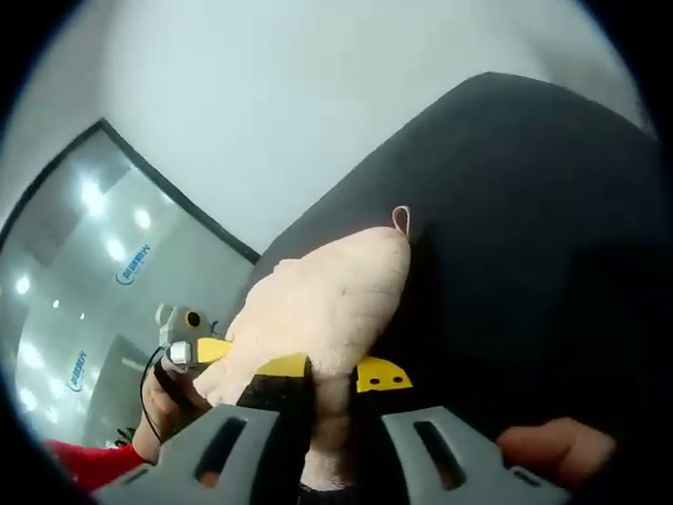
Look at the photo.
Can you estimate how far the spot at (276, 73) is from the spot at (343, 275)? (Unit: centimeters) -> 64.7 centimeters
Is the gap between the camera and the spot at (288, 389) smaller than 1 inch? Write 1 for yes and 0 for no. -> 0
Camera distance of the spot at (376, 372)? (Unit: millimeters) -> 87 millimeters
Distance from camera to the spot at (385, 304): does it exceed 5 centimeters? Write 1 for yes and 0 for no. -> 1
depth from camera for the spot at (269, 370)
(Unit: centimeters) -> 8.5 centimeters
